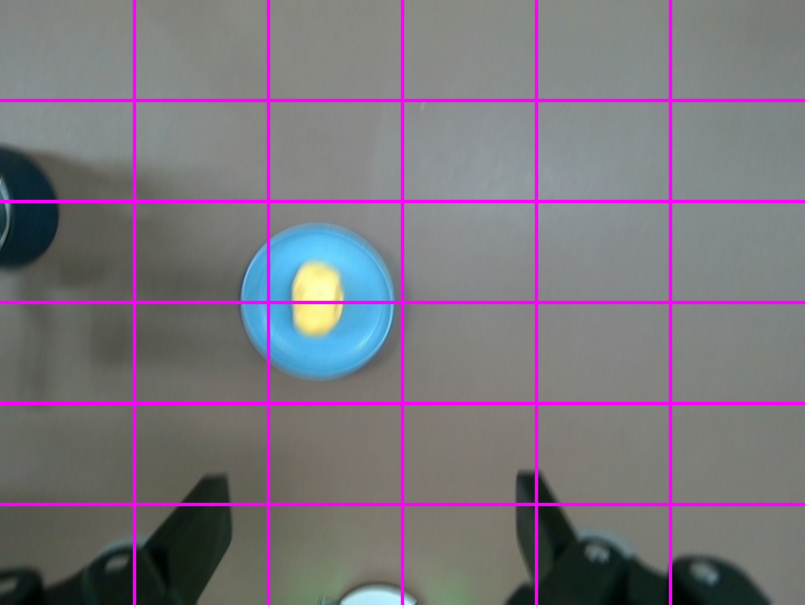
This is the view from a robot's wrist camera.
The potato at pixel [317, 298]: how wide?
6.3 centimetres
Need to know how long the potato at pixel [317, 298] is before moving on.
9.1 centimetres
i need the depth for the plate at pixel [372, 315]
64.3 centimetres
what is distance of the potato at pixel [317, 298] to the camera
59.3 centimetres
